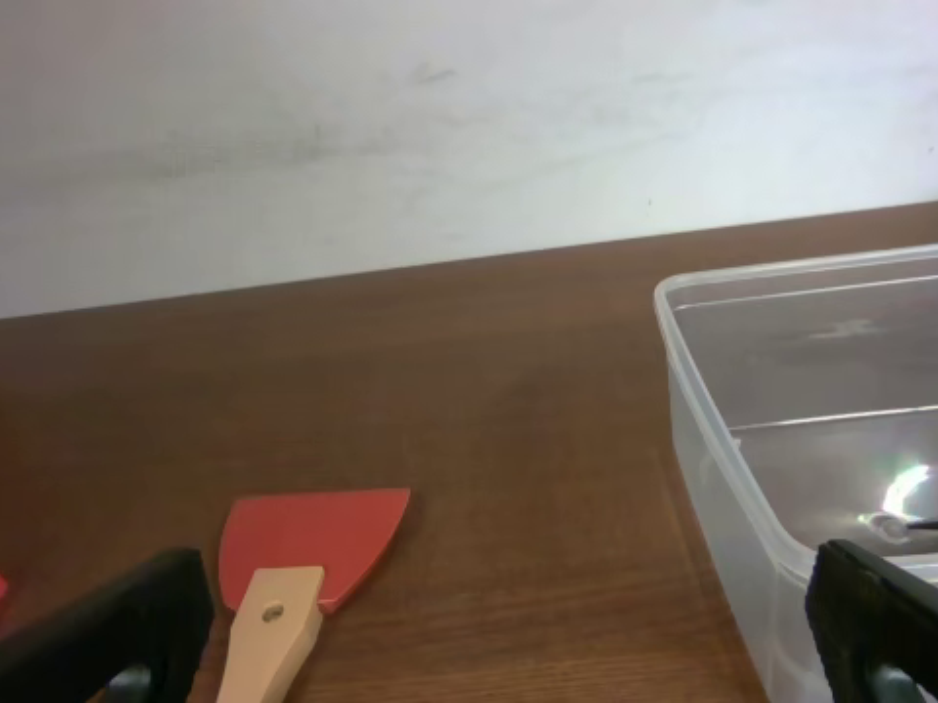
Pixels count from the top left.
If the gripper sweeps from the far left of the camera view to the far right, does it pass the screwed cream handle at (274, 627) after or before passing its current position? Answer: before
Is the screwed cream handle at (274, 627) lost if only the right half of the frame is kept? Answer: yes
